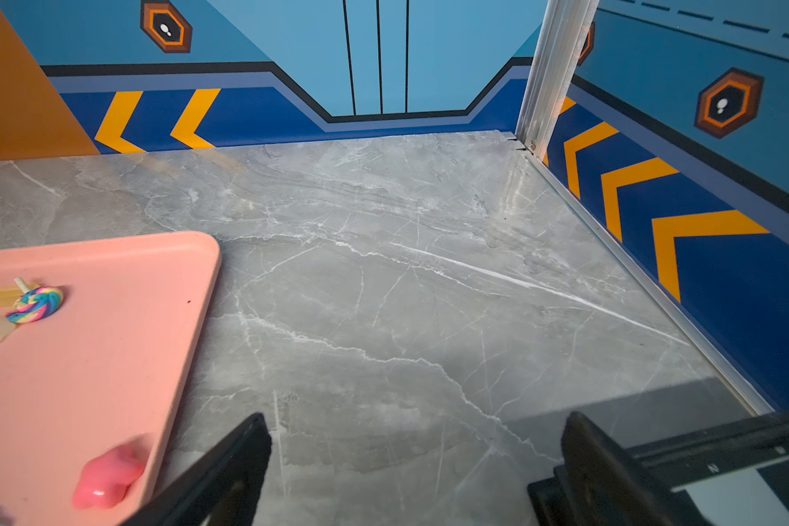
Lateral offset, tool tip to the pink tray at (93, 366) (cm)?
left 19.4 centimeters
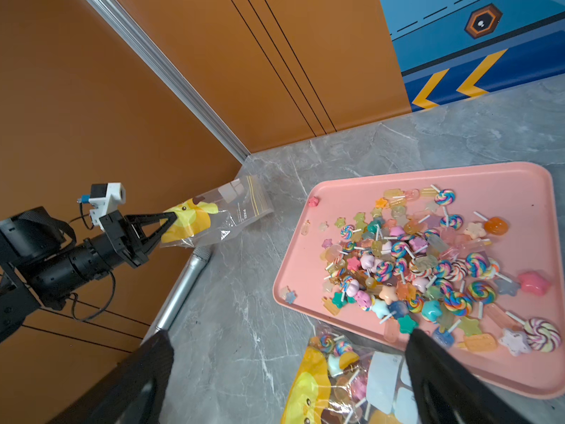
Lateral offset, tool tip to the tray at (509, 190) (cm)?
right 30.3 centimeters
